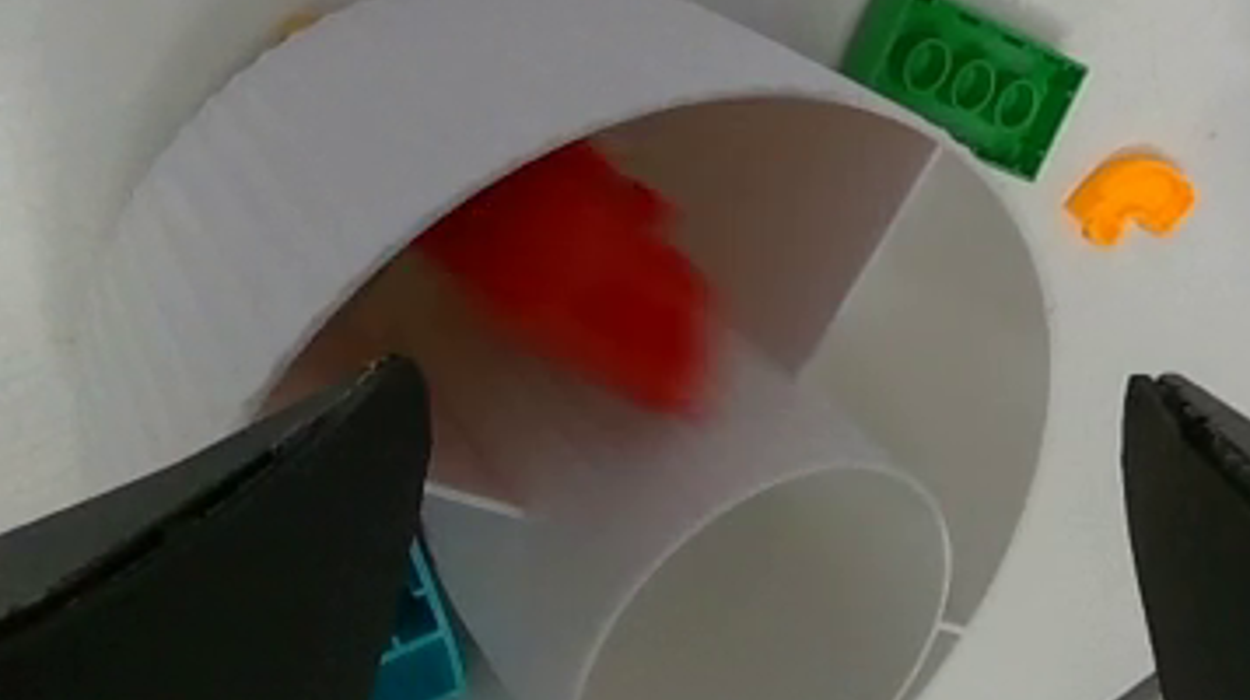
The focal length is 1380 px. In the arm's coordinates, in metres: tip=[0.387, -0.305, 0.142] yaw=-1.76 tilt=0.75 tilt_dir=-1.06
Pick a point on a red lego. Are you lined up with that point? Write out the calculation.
Red lego: pixel (586, 271)
Going straight down, the gripper lands at: (521, 189)
Gap right in the image ≈ 0.002 m
Gap up in the image ≈ -0.008 m
Image right, in the arm's axes = (cos(yaw), sin(yaw)) = (cos(-1.76), sin(-1.76)) = (-0.188, -0.982)
Image up, in the arm's axes = (-sin(yaw), cos(yaw)) = (0.982, -0.188)
Move = gap right × image right + gap up × image up = 0.002 × (-0.188, -0.982) + (-0.008) × (0.982, -0.188) = (-0.008, 0.000) m
Target = tip + move = (0.387, -0.305) + (-0.008, 0.000) = (0.379, -0.305) m
Distance to move = √((-0.008)² + 0.000²) = 0.008 m
Lined up (within 0.02 m)? 0.008 < 0.02, so yes
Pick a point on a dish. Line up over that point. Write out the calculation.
Dish: pixel (306, 131)
Going straight down, the gripper lands at: (521, 189)
Gap right in the image ≈ -0.027 m
Gap up in the image ≈ 0.012 m
Image right, in the arm's axes = (cos(yaw), sin(yaw)) = (cos(-1.76), sin(-1.76)) = (-0.188, -0.982)
Image up, in the arm's axes = (-sin(yaw), cos(yaw)) = (0.982, -0.188)
Move = gap right × image right + gap up × image up = -0.027 × (-0.188, -0.982) + 0.012 × (0.982, -0.188) = (0.017, 0.024) m
Target = tip + move = (0.387, -0.305) + (0.017, 0.024) = (0.404, -0.281) m
Distance to move = √(0.017² + 0.024²) = 0.029 m
Lined up before the move (within 0.02 m)? 0.029 ≥ 0.02, so no
